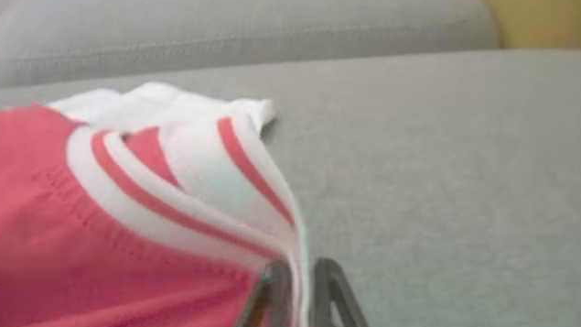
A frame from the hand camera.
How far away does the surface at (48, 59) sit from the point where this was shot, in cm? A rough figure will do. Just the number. 47
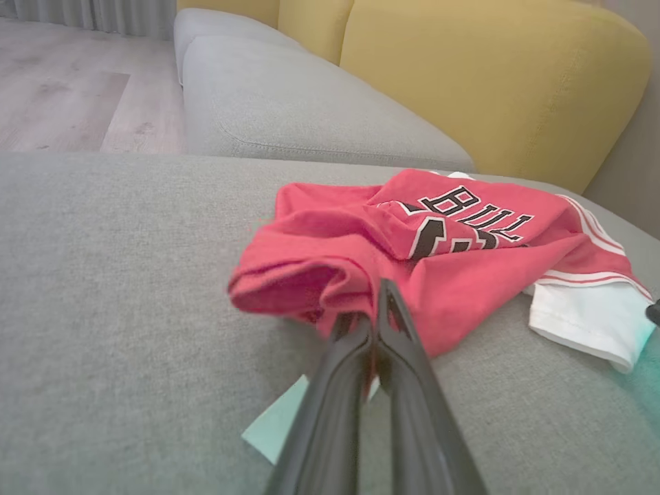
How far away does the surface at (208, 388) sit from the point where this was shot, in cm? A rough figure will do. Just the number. 15
